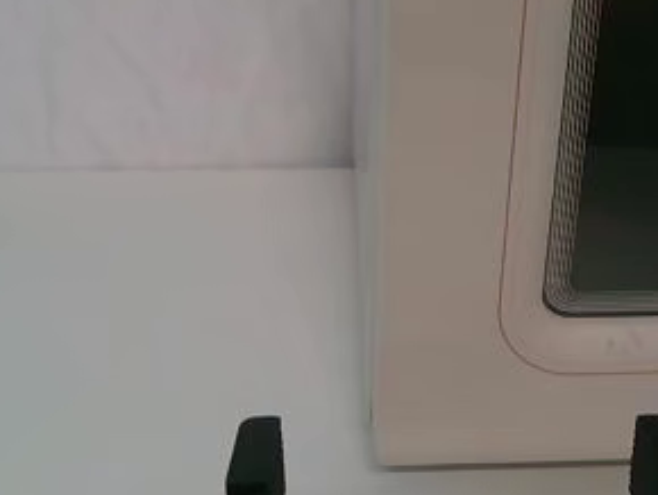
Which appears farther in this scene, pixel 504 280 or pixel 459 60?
pixel 504 280

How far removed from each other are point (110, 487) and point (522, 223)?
18.3 centimetres

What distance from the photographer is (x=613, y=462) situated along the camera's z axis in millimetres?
332

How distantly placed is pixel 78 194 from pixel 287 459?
26.5cm

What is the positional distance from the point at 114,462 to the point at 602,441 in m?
0.181

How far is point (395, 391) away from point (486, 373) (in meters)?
0.031

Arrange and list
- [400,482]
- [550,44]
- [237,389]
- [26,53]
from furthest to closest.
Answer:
[26,53], [237,389], [400,482], [550,44]

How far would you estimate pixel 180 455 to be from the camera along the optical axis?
360 millimetres

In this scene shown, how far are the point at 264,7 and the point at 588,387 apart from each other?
32.5 cm

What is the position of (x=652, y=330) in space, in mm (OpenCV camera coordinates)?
(107, 28, 296)

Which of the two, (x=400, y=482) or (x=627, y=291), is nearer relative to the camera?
(x=627, y=291)

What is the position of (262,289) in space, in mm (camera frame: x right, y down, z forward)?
(-33, 20, 462)

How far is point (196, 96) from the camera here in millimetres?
564

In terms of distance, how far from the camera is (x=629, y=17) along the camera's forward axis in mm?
243

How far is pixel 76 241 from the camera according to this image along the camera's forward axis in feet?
1.645

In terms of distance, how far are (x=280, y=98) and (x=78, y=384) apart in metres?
0.237

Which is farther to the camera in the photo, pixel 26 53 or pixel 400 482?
pixel 26 53

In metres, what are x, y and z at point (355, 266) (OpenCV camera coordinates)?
(0.014, 0.009, 0.477)

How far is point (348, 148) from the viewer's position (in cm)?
58.4

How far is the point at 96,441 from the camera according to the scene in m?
0.368

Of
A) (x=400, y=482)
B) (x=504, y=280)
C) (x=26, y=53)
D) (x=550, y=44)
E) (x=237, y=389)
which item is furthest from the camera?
(x=26, y=53)

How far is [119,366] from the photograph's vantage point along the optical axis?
409 millimetres

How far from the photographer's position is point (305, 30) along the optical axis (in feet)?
1.787
